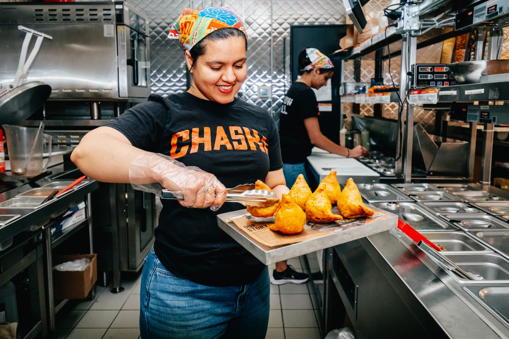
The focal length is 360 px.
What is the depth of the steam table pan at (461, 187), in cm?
240.0
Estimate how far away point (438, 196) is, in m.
2.191
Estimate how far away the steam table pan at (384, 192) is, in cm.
229.9
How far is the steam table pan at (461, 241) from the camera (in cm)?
150.6
